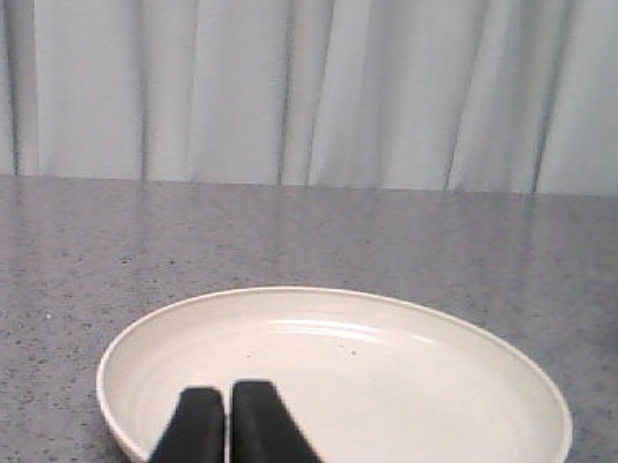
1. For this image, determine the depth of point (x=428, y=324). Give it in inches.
16.6 in
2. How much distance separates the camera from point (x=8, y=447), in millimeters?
326 mm
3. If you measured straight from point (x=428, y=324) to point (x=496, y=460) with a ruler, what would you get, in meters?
0.101 m
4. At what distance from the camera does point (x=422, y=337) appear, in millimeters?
418 mm
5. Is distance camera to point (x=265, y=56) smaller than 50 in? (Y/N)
Y
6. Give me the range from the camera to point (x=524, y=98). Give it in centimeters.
77.0 cm
